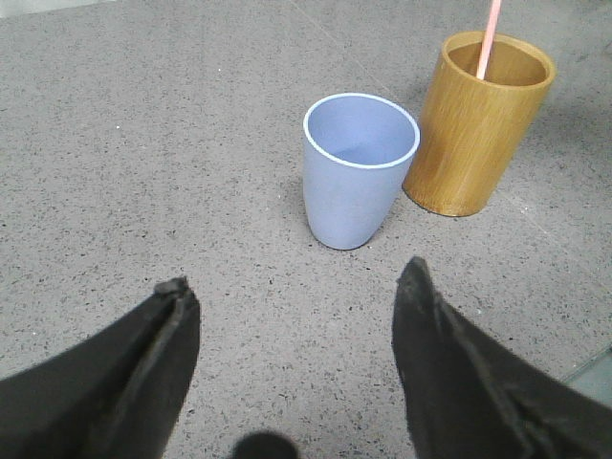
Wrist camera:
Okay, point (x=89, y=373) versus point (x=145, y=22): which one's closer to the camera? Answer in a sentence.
Point (x=89, y=373) is nearer the lens.
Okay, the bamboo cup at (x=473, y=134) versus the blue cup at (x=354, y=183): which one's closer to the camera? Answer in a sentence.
The blue cup is nearer the lens.
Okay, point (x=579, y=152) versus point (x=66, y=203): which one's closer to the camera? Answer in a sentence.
Point (x=66, y=203) is nearer the lens.
